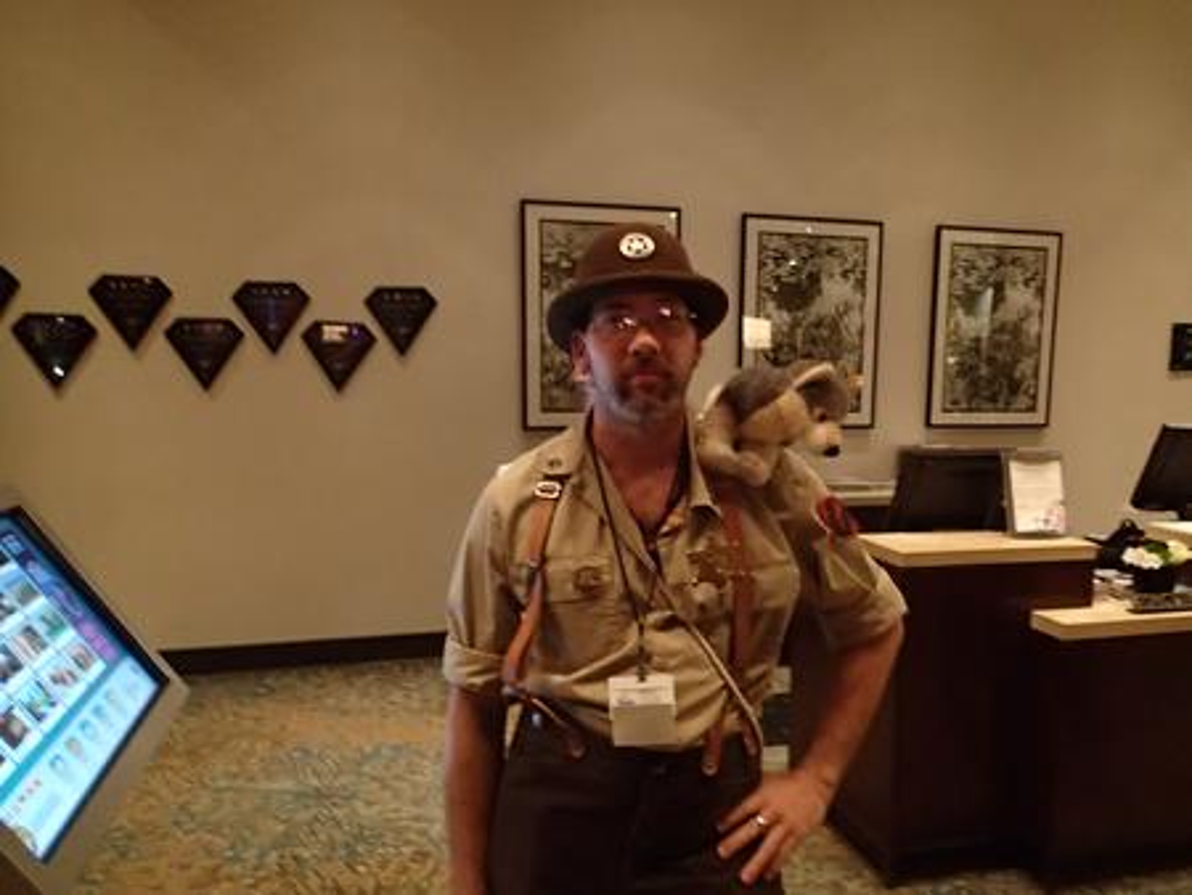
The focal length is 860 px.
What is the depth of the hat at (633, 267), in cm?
129.7
